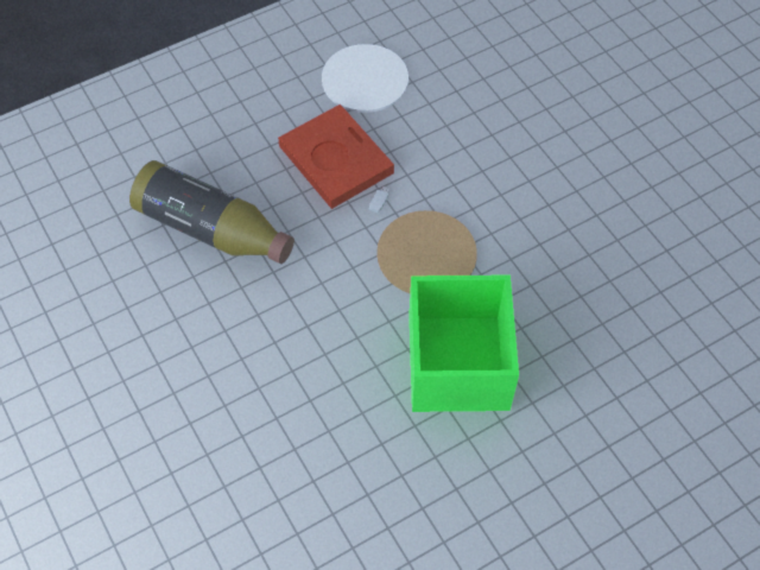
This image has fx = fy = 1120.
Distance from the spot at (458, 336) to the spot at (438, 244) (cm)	11 centimetres
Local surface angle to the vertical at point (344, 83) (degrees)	90 degrees
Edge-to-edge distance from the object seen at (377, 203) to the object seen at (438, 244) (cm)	2 centimetres
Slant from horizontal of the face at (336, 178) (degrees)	0 degrees
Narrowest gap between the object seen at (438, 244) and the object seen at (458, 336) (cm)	2 centimetres
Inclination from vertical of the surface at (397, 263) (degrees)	90 degrees
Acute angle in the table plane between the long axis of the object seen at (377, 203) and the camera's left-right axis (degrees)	66 degrees
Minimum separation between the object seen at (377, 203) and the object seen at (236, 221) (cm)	10 centimetres
